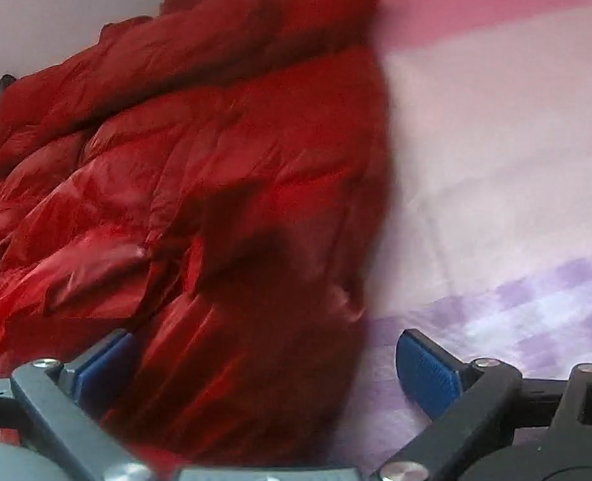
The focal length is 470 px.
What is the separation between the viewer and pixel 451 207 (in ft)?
0.711

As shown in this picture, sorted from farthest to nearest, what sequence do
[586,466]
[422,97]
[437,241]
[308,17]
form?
1. [308,17]
2. [422,97]
3. [437,241]
4. [586,466]

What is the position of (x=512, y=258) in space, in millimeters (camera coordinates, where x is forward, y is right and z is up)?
(184, 91, -7)

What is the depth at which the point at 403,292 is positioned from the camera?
0.193 metres

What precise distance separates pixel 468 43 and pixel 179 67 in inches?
9.62

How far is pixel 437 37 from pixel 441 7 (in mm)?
66

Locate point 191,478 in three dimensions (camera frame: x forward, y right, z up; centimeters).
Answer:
(5.6, -1.4, -3.2)

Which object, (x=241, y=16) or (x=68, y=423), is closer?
(x=68, y=423)

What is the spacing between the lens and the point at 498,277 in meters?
0.180

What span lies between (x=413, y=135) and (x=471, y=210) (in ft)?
0.247

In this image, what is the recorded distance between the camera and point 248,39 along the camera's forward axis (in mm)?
378

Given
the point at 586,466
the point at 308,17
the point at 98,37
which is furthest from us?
the point at 98,37

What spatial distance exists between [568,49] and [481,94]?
88 mm

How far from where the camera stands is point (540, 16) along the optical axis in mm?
316

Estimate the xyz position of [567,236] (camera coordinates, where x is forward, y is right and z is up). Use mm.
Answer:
(179, 117, 1)

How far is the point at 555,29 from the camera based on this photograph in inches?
11.68

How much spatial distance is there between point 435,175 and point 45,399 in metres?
0.210

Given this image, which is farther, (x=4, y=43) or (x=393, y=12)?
(x=4, y=43)

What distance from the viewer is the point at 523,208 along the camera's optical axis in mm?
199

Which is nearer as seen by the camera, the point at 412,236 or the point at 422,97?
the point at 412,236

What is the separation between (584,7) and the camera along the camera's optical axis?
305mm

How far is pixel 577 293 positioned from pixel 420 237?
0.077 m

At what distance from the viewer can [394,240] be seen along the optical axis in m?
0.212
